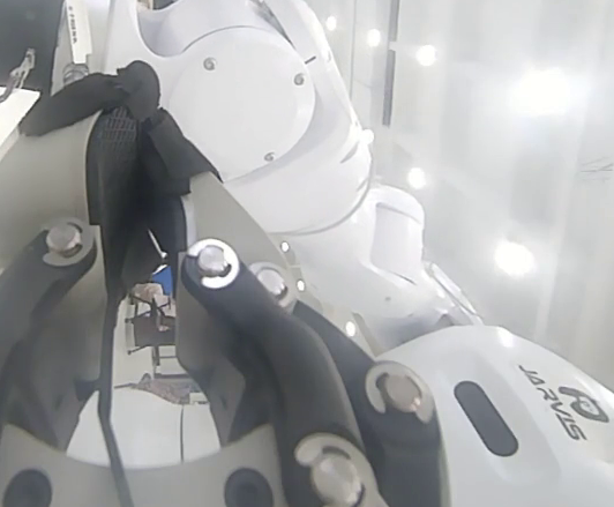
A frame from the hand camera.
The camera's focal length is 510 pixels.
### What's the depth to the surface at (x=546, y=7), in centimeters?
474.4 centimeters

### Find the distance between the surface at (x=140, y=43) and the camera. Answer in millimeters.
222 millimeters

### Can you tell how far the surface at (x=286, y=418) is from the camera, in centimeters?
7.6 centimeters

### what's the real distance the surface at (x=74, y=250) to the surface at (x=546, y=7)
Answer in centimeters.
548.2 centimeters

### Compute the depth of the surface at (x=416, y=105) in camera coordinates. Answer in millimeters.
6153 millimeters

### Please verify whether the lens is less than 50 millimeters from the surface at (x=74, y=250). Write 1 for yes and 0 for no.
0

